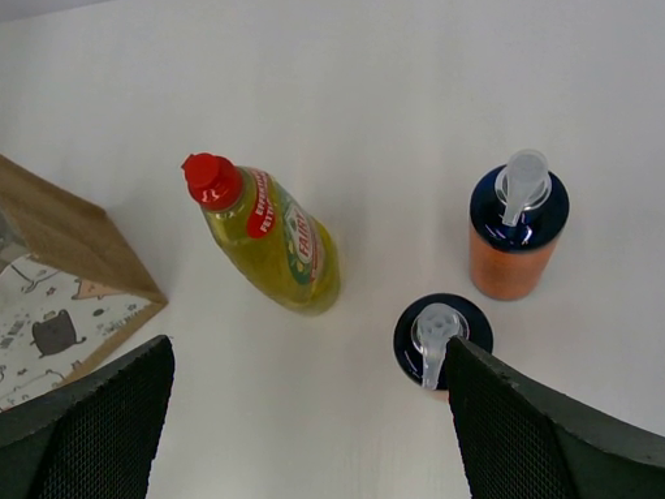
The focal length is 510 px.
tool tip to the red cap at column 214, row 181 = 6.1 inches
